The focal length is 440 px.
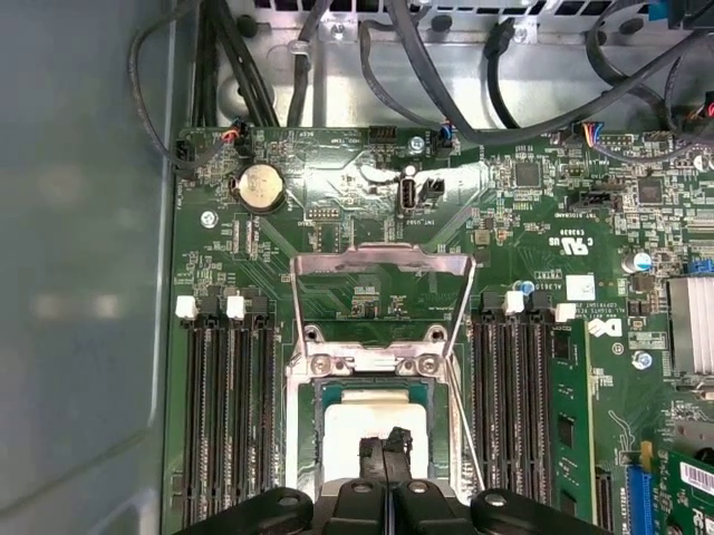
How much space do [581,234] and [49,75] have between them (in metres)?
0.212

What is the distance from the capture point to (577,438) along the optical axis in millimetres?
171

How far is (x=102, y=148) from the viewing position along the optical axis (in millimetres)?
149

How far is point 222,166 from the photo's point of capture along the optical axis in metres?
0.205

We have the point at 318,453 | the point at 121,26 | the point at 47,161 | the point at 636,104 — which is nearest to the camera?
the point at 47,161

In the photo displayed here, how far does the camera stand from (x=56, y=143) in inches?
4.94

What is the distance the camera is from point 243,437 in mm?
190

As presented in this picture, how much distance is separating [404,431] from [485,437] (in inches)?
1.69

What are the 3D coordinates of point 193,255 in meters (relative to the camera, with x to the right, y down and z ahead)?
(-0.074, -0.008, 0.201)

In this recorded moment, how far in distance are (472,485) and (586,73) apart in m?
0.212

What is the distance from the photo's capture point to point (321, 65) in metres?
0.226

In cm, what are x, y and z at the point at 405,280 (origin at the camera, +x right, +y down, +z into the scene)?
(2.3, 0.3, 20.1)

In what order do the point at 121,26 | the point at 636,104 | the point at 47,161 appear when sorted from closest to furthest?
the point at 47,161 < the point at 121,26 < the point at 636,104

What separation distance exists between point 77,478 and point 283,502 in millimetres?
79

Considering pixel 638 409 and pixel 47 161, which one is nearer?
pixel 47 161

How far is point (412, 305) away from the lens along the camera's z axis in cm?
20.0

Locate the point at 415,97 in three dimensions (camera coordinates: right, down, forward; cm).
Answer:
(3.1, -9.0, 22.5)

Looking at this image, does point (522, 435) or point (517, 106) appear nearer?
point (522, 435)

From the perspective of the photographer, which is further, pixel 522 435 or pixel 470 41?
pixel 470 41

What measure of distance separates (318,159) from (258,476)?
14.4 cm

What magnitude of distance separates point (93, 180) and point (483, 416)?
0.581ft

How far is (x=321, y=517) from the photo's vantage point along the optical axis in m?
0.099

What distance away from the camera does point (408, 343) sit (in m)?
0.195
